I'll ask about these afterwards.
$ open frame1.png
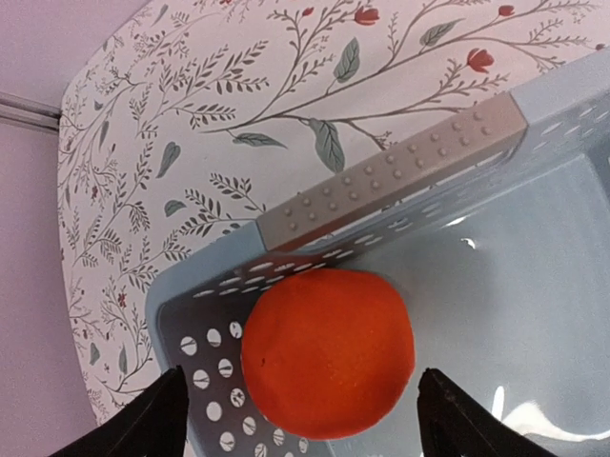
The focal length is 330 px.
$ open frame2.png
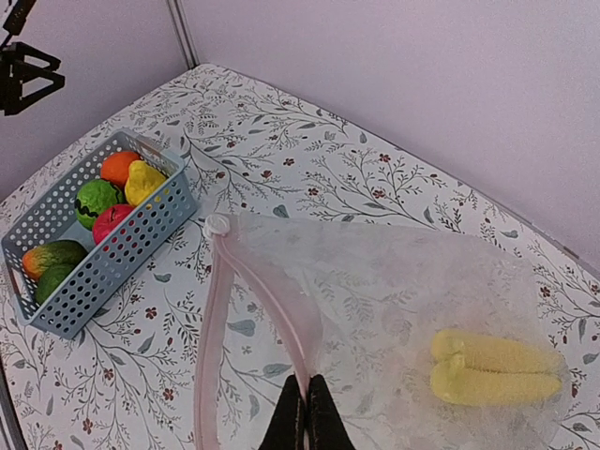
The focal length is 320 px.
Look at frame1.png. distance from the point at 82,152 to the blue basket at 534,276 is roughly 16.1 in
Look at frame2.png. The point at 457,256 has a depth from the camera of 14.0 in.
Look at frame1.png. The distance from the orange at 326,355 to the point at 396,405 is 3.2 in.
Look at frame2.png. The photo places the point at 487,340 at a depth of 10.4 in.
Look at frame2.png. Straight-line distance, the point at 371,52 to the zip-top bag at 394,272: 12.3 in.
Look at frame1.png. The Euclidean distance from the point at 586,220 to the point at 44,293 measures 20.5 in.
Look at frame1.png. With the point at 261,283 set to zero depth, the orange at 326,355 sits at -1.5 in.
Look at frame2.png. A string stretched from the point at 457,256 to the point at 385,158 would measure 7.4 in.
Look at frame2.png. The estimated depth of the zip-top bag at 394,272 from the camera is 13.9 in.
